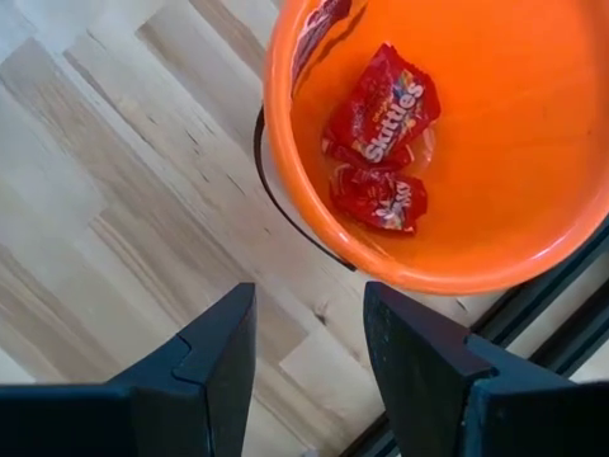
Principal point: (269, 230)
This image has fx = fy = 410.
Input: Output the position of the red packet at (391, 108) relative to the camera: x, y, z in cm, axes x right, y down, z forward.
Output: (7.7, -8.1, 27.8)
